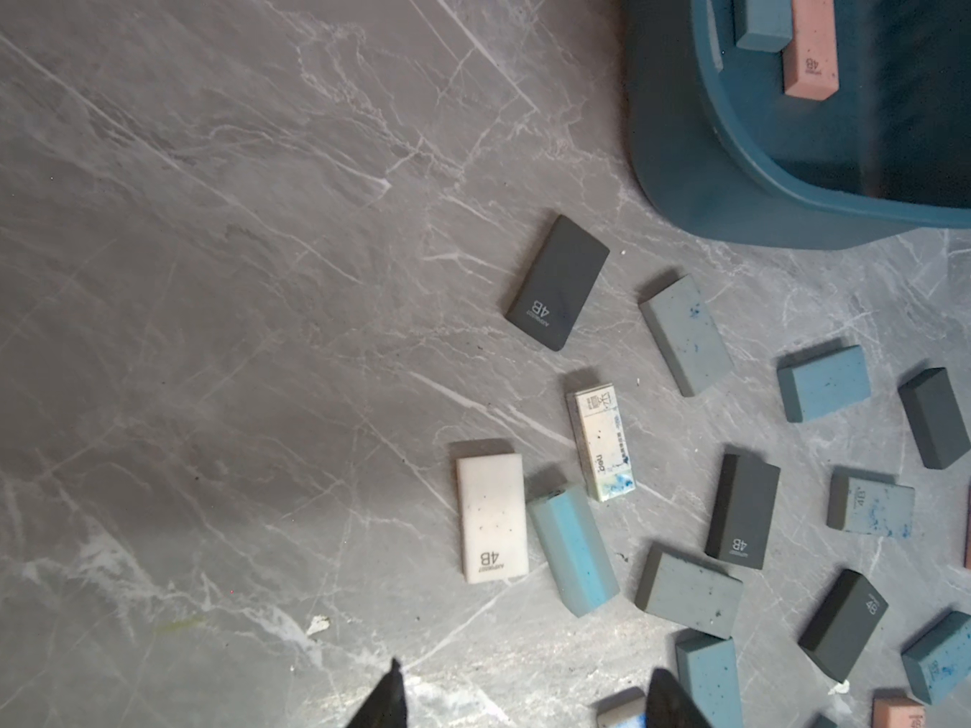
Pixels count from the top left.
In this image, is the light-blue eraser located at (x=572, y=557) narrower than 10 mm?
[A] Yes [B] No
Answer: [B]
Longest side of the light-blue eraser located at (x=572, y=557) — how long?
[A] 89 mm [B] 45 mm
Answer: [B]
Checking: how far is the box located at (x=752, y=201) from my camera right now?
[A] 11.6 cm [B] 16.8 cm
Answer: [B]
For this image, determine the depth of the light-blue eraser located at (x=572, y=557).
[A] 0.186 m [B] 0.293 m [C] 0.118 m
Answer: [A]
